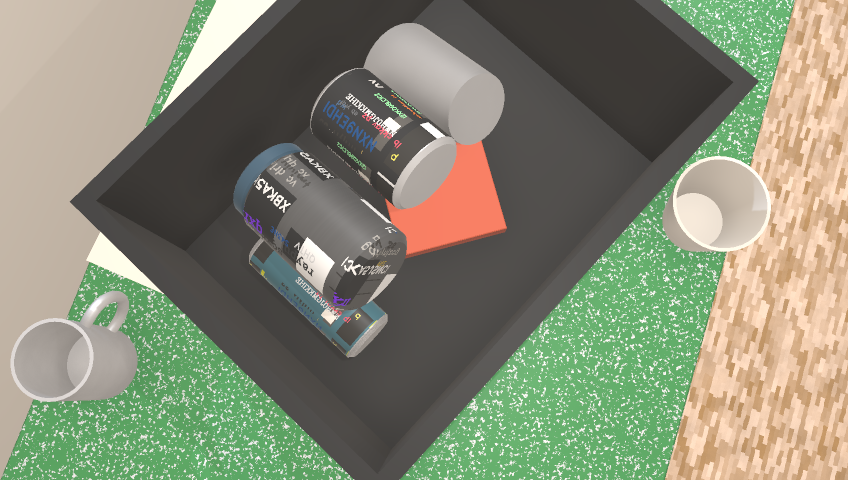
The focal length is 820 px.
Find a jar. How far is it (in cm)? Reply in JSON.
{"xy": [319, 226], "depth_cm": 65.6}
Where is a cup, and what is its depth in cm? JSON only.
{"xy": [717, 206], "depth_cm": 79.8}
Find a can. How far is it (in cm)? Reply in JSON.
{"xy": [383, 138], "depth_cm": 65.6}
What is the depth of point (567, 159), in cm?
80.7
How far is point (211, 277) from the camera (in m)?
0.778
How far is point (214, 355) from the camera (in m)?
0.778
